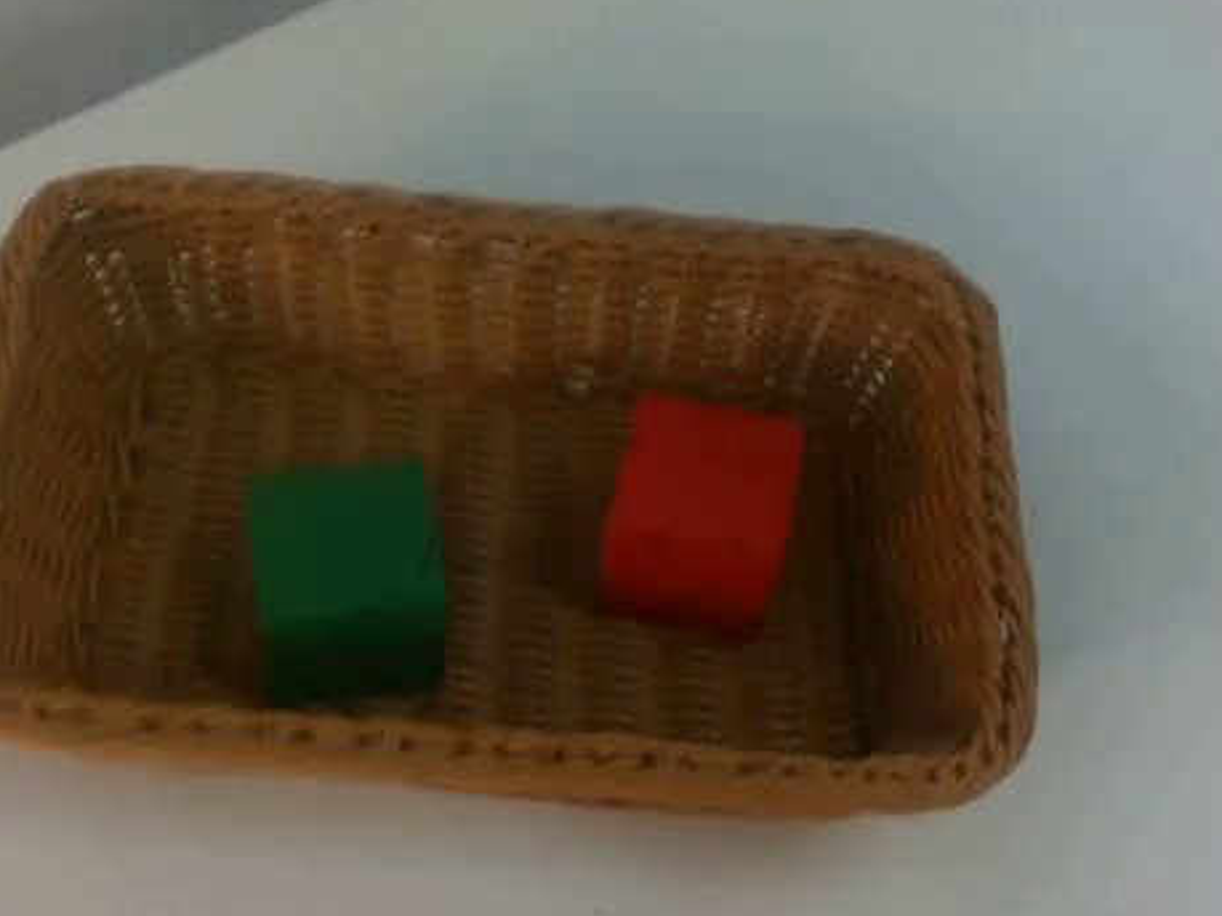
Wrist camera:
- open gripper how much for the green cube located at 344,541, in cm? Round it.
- 5cm
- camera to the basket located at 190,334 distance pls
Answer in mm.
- 518mm
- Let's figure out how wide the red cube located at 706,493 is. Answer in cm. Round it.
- 5cm
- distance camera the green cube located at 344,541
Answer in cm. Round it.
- 43cm
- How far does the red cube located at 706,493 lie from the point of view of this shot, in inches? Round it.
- 18in
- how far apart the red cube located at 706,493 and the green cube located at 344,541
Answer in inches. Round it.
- 4in
